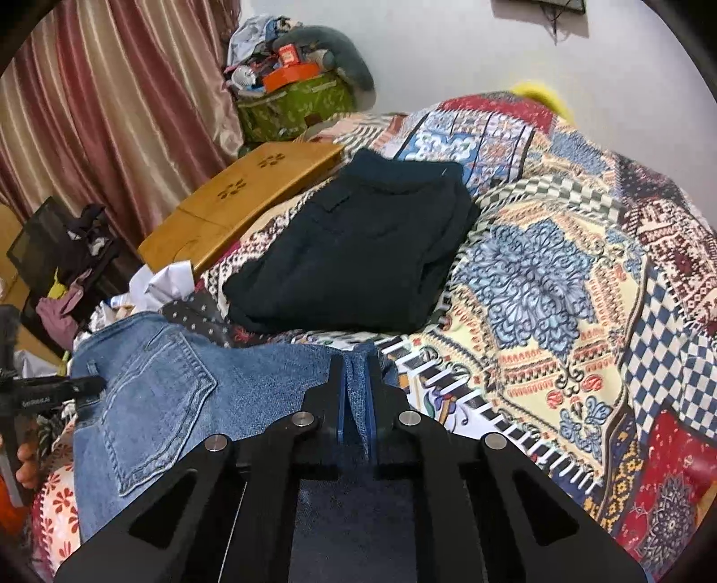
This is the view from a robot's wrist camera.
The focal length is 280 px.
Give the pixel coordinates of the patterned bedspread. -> (560, 292)
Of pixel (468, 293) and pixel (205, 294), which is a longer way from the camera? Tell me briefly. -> Pixel (205, 294).
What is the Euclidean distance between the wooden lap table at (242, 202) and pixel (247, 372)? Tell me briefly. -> approx 48.9 cm
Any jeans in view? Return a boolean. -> true
